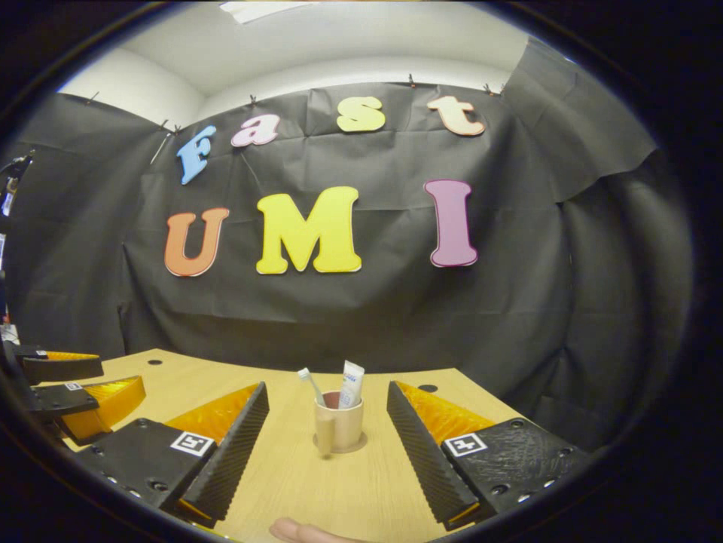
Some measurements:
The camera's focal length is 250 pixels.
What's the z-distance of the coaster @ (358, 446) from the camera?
Close to 29.8 cm.
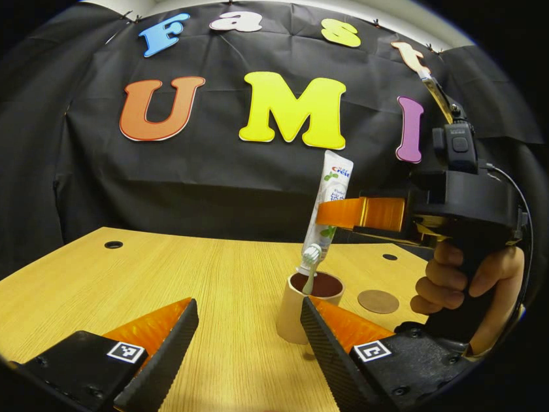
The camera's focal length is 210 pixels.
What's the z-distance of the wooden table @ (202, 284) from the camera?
Close to 33.4 cm.
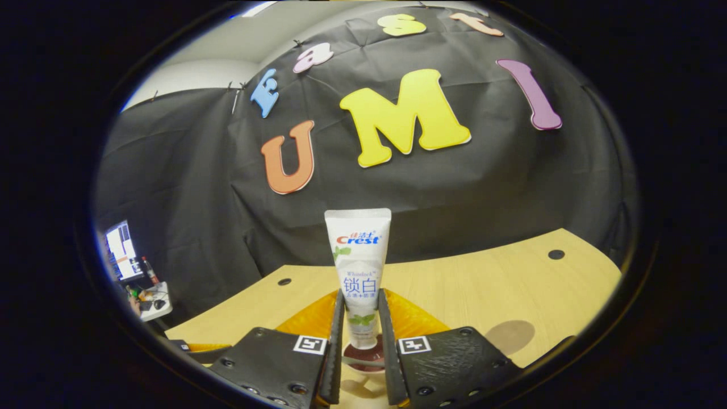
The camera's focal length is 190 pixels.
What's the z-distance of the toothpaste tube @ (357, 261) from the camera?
Close to 10.5 cm.
